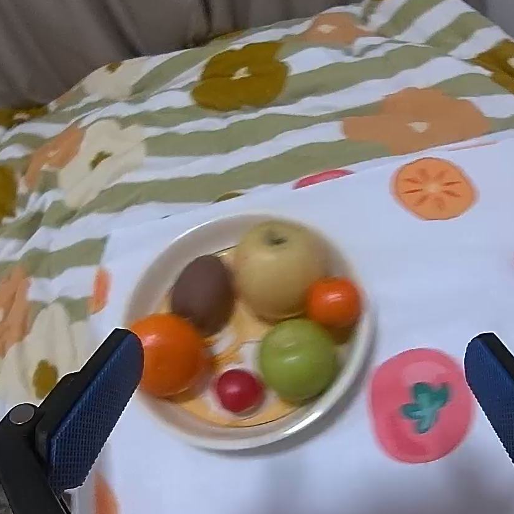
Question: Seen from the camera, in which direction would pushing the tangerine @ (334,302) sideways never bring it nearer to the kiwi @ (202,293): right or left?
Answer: right

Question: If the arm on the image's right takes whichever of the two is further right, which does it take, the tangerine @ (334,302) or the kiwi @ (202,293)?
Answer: the tangerine

